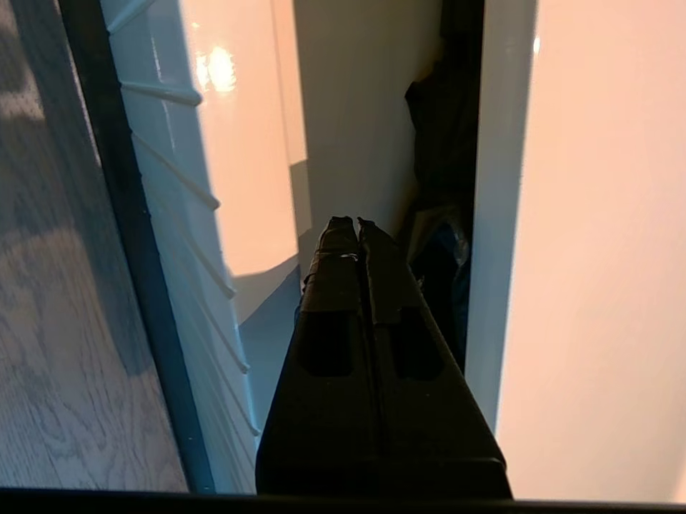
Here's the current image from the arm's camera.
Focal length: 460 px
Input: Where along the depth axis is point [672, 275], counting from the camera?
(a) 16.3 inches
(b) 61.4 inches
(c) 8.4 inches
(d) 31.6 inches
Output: c
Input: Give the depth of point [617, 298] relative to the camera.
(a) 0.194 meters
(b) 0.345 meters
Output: a
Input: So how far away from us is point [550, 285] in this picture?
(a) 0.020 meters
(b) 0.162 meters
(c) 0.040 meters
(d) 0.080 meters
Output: b
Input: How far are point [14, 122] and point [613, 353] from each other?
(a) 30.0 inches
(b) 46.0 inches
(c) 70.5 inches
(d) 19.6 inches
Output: d
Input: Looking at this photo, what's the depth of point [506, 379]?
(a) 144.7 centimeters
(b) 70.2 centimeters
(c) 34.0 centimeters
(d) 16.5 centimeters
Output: d
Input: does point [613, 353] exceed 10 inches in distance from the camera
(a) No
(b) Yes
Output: a
